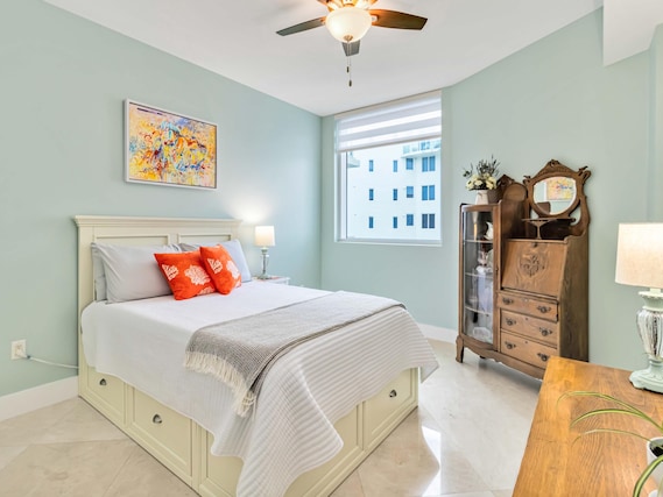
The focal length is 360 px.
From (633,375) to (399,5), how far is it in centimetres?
237

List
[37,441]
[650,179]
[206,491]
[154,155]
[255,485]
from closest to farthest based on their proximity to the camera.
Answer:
1. [255,485]
2. [206,491]
3. [37,441]
4. [650,179]
5. [154,155]

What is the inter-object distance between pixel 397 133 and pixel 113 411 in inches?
145

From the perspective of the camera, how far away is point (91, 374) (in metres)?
2.35

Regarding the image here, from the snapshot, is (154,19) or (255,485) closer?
(255,485)

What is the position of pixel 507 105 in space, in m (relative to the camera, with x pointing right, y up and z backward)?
(1.54, 1.26, -3.23)

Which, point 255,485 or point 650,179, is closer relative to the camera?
point 255,485

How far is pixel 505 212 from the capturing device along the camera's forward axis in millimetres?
2933

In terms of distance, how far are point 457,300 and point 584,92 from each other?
206cm

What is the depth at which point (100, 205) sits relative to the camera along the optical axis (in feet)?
8.46

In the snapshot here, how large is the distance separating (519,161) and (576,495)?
2915mm

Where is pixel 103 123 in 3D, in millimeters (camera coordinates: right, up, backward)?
(-1683, 918, -2567)

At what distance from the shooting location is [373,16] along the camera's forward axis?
195 cm

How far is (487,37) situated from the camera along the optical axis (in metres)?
2.81

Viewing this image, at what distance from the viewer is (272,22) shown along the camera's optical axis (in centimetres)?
252

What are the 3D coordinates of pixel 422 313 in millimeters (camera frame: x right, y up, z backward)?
(999, -721, -4014)

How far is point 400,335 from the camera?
2199 millimetres

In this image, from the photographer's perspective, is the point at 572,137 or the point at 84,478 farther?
the point at 572,137

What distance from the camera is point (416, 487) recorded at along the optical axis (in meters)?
1.71

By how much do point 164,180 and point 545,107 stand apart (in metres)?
3.16

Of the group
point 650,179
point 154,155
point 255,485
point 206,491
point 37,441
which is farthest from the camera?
point 154,155

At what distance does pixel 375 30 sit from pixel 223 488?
9.77 feet

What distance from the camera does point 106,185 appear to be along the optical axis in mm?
2610
